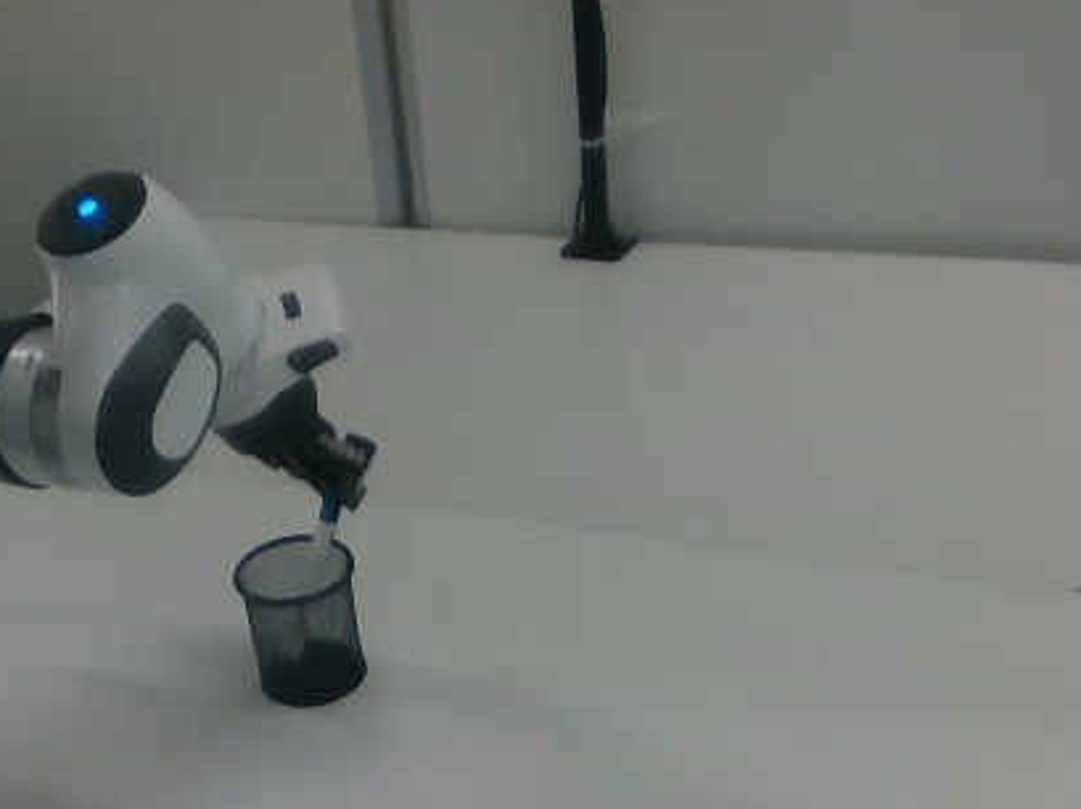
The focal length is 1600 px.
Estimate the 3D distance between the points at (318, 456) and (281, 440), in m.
0.04
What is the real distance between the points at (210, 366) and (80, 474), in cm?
9.9
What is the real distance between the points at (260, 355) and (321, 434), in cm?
11.1
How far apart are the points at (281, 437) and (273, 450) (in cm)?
1.3
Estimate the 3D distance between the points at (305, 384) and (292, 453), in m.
0.06
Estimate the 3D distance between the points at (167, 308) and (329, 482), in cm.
25.8
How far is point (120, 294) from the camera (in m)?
0.89
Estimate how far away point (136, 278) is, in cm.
89.7
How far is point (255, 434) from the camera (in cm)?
105.4
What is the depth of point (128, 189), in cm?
90.2
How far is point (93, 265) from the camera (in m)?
0.89
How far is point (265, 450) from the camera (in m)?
1.07
